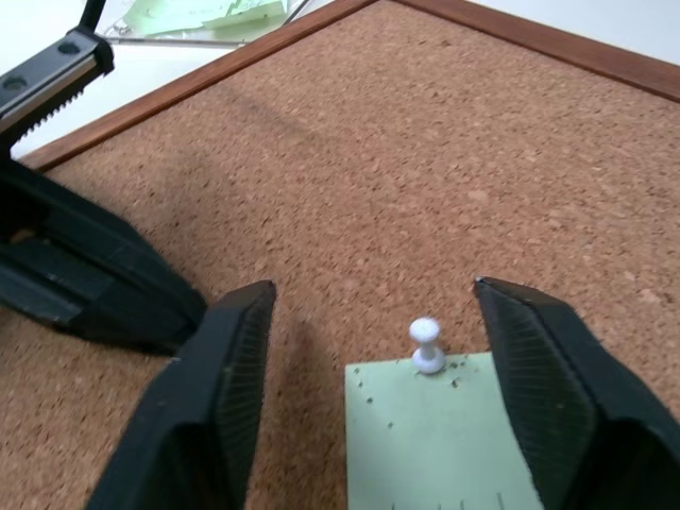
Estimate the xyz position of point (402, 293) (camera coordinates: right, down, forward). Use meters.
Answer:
(0.019, 0.011, 0.118)

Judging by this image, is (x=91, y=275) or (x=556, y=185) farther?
(x=556, y=185)

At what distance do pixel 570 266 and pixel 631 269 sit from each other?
1.5 cm

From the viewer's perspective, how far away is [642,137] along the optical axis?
0.14 metres

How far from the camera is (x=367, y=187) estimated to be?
0.15 meters

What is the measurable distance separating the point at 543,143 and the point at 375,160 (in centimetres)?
5.9

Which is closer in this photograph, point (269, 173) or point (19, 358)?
point (19, 358)

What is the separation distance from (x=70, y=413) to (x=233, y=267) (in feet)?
0.20

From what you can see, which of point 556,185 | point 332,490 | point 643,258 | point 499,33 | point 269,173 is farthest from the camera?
point 499,33

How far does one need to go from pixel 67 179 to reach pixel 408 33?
17.4 centimetres

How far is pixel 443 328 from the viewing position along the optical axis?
10.9 centimetres

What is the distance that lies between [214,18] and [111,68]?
16.5cm

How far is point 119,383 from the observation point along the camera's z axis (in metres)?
0.12

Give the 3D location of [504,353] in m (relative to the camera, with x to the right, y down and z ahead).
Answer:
(0.037, 0.022, 0.091)

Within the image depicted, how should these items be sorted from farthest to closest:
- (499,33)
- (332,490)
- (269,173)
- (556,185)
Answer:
(499,33) → (269,173) → (556,185) → (332,490)

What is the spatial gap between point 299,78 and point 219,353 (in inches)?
6.42

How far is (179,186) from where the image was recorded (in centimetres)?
16.4

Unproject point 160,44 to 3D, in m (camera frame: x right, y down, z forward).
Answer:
(-0.122, -0.148, 0.289)

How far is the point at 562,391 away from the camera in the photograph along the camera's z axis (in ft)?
0.22

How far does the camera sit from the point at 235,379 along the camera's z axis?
0.07 metres

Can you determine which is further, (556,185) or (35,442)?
(556,185)

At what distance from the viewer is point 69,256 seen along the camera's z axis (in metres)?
0.10

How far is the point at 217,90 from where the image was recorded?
20.5 centimetres
